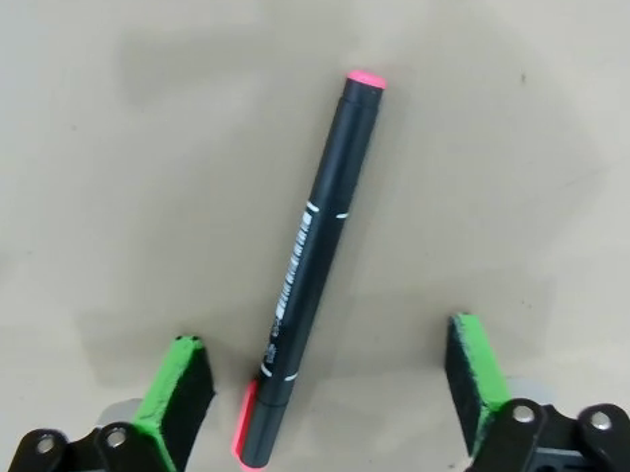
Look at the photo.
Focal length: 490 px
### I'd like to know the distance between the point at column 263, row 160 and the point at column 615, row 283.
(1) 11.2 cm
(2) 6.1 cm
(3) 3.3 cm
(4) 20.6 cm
1

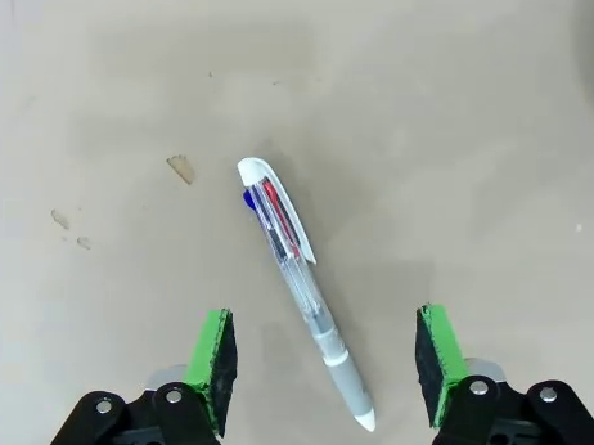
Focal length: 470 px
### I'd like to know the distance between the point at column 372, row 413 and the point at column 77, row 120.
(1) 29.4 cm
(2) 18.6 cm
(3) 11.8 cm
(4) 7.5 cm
2

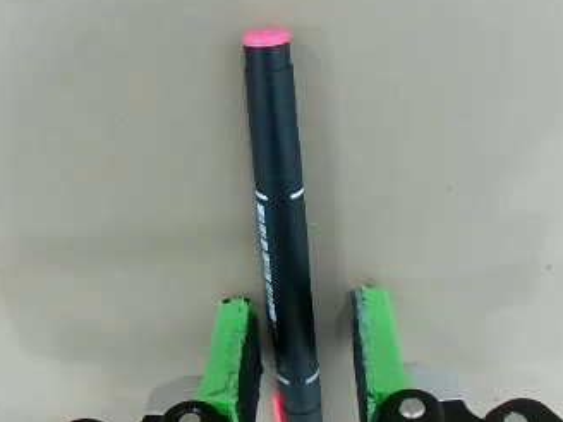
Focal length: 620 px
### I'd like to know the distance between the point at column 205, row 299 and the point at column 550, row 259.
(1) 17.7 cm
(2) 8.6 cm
2

